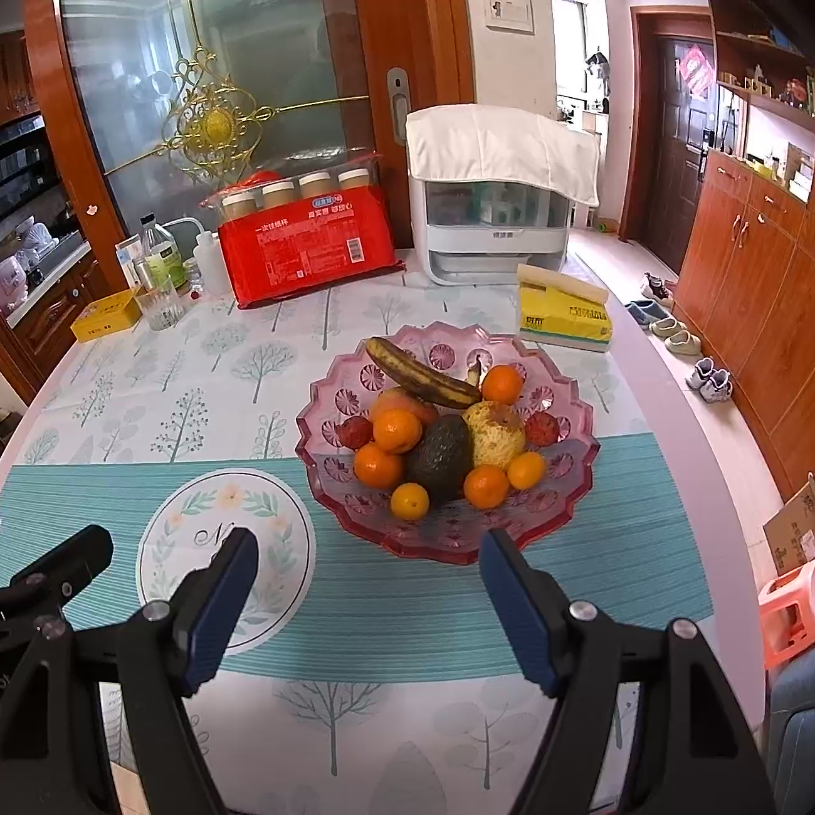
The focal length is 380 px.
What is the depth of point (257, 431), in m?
0.441
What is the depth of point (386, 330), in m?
0.534
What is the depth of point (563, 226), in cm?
48.6
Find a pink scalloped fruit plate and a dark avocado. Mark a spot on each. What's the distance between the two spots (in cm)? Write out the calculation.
Pink scalloped fruit plate: at (448, 536), depth: about 29.3 cm
Dark avocado: at (437, 462), depth: about 31.3 cm
Difference in the image plane: about 5.8 cm
Depth difference = 31.3 - 29.3 = 2.0 cm
Straight-line distance = sqrt(difference in the image plane^2 + depth difference^2) = sqrt(5.8^2 + 2.0^2) = 6.1 cm
